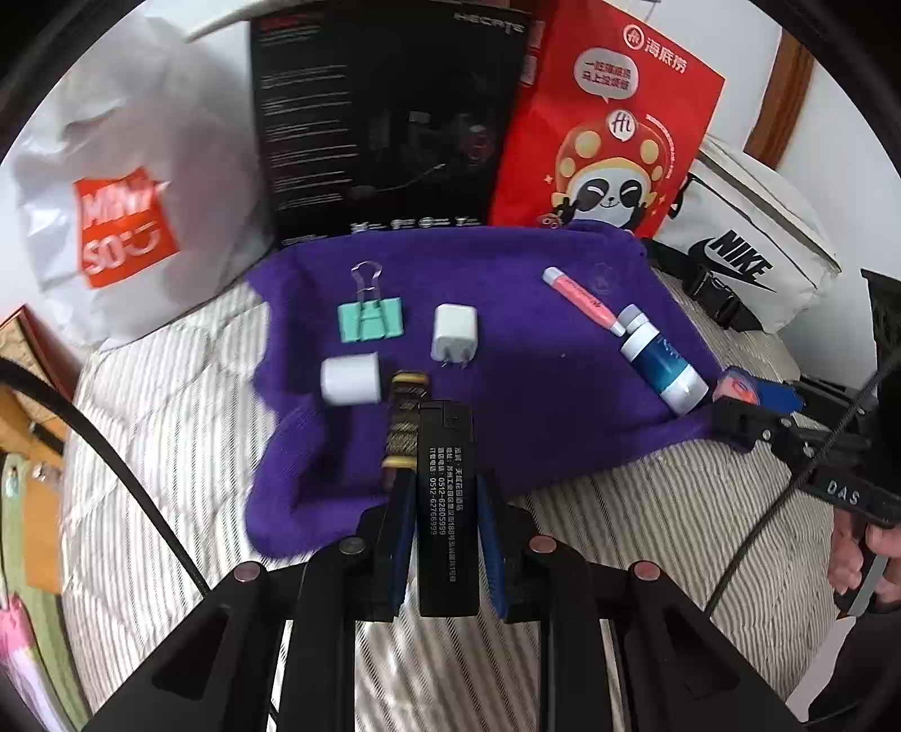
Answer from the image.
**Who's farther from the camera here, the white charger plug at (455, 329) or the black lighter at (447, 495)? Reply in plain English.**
Out of the white charger plug at (455, 329) and the black lighter at (447, 495), the one further from the camera is the white charger plug.

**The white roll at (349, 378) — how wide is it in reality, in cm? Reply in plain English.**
A grasp on the white roll at (349, 378) requires a jaw opening of about 3.4 cm.

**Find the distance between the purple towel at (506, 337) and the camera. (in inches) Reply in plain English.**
Measured from the camera, the purple towel at (506, 337) is 9.9 in away.

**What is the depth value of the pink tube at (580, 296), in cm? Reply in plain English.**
Looking through the camera, the pink tube at (580, 296) is about 27.4 cm away.

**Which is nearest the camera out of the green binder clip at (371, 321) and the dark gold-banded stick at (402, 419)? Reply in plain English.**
Between the green binder clip at (371, 321) and the dark gold-banded stick at (402, 419), the one closer to the camera is the dark gold-banded stick.

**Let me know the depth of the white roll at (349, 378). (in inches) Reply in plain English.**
The white roll at (349, 378) lies at roughly 7.5 in from the camera.

